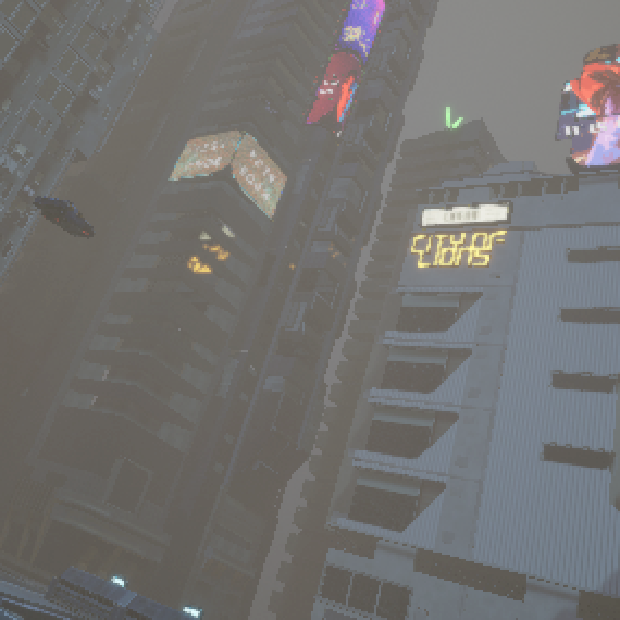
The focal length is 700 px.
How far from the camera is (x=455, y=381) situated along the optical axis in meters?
64.6

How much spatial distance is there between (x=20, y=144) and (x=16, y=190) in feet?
11.4

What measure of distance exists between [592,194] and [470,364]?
19762 mm

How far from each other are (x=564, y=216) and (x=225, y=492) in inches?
1586

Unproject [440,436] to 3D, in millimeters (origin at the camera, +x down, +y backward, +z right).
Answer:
(10310, -63435, 10861)

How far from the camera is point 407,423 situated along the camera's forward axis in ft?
216

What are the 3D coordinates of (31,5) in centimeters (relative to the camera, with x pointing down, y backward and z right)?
(-2318, -4849, -2121)

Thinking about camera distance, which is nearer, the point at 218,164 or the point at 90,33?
the point at 90,33

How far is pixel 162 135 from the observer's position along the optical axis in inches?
2895

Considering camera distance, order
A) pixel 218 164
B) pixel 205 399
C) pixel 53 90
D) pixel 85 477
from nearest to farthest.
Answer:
pixel 53 90 → pixel 85 477 → pixel 205 399 → pixel 218 164

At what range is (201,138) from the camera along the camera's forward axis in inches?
2945

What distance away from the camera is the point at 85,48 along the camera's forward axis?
174ft

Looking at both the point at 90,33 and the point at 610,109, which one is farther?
the point at 610,109

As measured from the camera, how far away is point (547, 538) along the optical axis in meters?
55.0

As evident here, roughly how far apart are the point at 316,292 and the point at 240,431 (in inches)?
614

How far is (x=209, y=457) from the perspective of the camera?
63958 mm

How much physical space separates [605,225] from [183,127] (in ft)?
145

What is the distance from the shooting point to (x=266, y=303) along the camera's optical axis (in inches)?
2755

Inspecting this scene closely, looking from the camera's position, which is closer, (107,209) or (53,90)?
(53,90)

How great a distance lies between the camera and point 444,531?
58.8 m

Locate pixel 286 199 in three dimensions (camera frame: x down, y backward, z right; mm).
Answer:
(-12700, -76486, -2915)

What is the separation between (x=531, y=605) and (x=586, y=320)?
22622 millimetres

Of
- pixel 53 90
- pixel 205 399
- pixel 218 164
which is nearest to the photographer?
pixel 53 90
